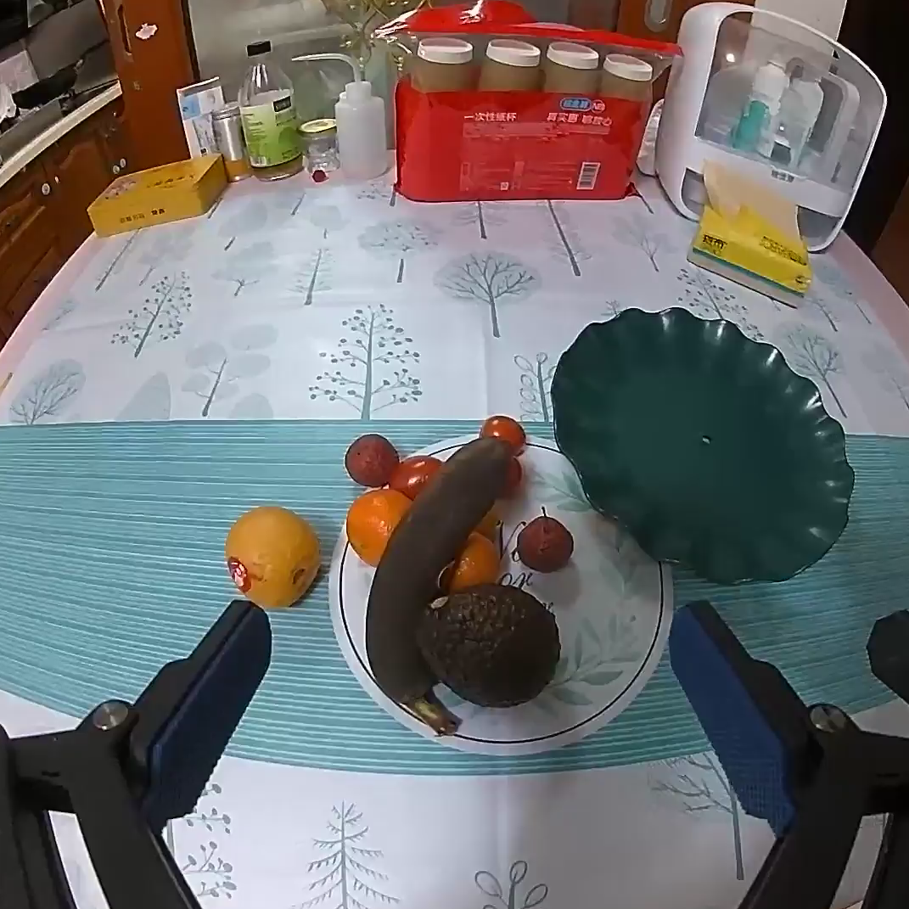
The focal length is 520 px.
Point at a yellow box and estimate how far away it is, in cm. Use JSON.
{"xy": [169, 193], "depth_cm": 50.9}
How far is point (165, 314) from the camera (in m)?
0.429
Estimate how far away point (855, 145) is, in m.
0.408
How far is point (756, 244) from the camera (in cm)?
44.5
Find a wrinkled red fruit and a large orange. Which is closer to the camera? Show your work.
Wrinkled red fruit: pixel (372, 457), depth ≈ 31.2 cm
Large orange: pixel (372, 519), depth ≈ 27.5 cm
Depths: 27.5 < 31.2
Closer to the camera: large orange
